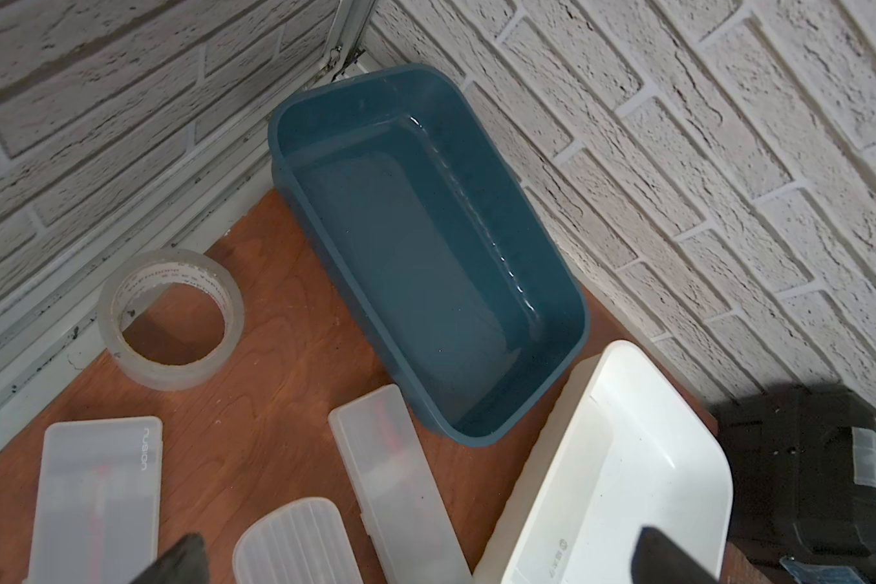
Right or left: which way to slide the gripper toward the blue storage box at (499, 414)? Right for the blue storage box at (499, 414).
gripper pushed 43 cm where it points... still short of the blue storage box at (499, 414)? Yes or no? No
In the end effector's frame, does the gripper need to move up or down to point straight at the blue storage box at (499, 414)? The gripper should go down.
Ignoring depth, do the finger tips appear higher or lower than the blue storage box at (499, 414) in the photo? The finger tips are lower in the photo.
